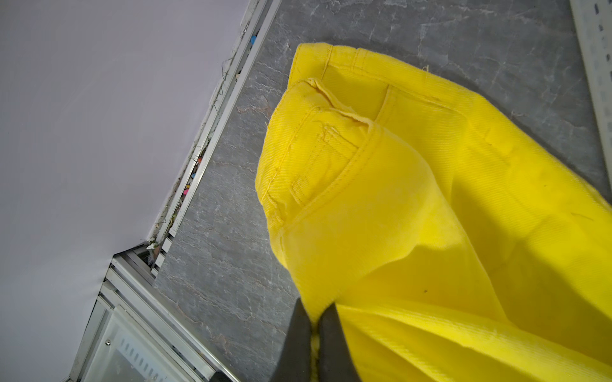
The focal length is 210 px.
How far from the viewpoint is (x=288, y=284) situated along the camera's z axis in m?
0.26

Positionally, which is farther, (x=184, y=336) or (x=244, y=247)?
(x=184, y=336)

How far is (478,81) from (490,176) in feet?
0.25

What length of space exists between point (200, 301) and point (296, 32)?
0.34 metres

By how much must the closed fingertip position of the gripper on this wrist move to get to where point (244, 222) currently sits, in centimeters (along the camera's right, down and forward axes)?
(-7.8, -1.1, 16.8)

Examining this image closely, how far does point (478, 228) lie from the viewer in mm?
185

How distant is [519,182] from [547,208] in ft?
0.09

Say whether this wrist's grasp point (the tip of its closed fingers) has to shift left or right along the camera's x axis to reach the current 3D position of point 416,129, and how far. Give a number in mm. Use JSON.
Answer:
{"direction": "right", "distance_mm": 92}

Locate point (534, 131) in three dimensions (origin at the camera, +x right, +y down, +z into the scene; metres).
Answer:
(0.188, -0.044, 0.177)

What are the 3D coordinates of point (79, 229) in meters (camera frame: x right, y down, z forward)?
(-0.280, 0.048, 0.262)

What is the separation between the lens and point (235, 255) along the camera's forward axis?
0.27 m

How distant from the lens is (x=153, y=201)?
0.33 meters

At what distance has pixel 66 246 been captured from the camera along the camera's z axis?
0.857ft

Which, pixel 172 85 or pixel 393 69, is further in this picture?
pixel 172 85

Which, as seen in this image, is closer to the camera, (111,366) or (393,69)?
(393,69)

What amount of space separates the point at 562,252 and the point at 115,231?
49.7 centimetres

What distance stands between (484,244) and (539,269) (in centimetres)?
4.0

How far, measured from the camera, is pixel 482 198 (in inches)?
7.18

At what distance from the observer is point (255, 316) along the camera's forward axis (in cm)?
27.5

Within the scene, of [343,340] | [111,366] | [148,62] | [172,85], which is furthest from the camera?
[111,366]

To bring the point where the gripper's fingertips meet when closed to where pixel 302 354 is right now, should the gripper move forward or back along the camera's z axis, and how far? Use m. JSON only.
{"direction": "back", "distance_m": 0.032}

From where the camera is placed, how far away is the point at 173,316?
1.040ft

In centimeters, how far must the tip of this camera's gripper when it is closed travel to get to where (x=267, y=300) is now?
19.7

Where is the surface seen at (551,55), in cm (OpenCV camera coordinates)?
(19.3, -9.9, 16.9)

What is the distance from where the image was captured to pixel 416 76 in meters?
0.18

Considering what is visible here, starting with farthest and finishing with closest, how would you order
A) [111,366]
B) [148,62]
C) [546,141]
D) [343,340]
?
[111,366], [148,62], [546,141], [343,340]

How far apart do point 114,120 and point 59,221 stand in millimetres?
126
